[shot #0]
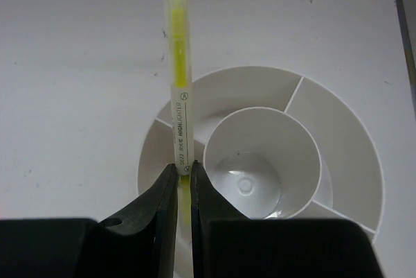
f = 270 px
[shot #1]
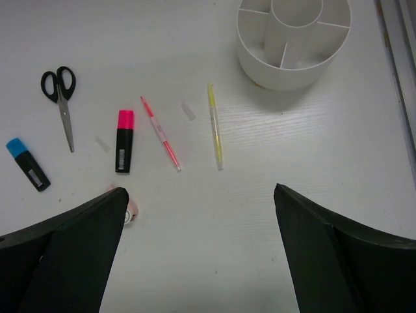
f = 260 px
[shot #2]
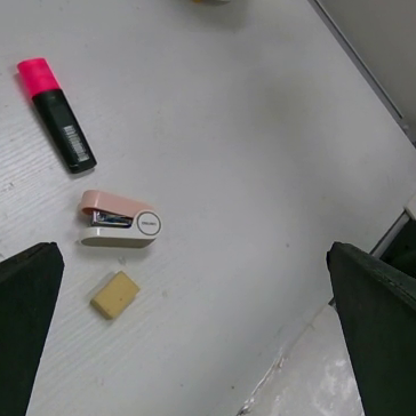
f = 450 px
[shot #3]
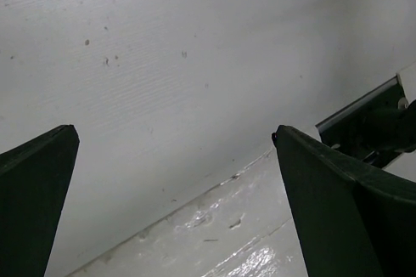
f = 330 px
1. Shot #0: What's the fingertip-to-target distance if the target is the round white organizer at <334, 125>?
Estimated at 0.095 meters.
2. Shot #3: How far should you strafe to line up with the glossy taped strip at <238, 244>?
Just about 0.067 meters right.
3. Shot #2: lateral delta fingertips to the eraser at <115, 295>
I'd say 0.068 meters left.
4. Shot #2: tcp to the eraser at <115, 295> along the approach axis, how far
The eraser at <115, 295>: 0.080 meters.
